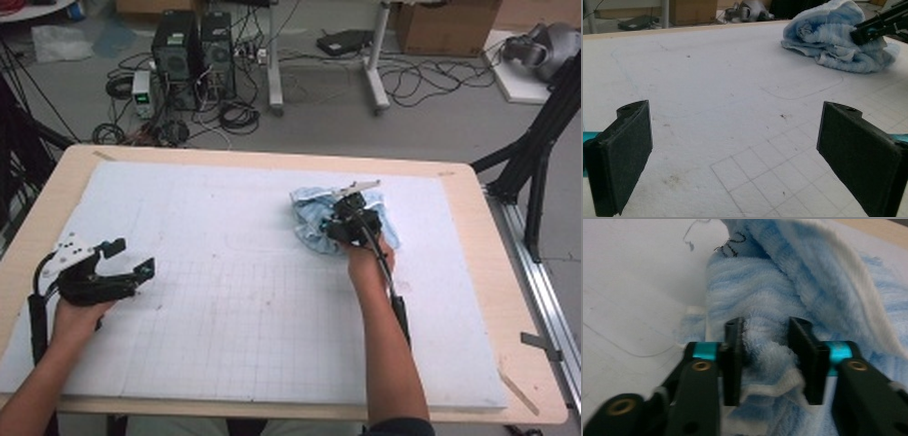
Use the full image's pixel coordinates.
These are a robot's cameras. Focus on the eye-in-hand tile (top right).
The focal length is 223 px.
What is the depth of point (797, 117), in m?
0.226
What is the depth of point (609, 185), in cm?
6.7
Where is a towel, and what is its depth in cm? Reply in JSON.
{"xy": [828, 38], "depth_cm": 33.8}
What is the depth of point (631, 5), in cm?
171.3
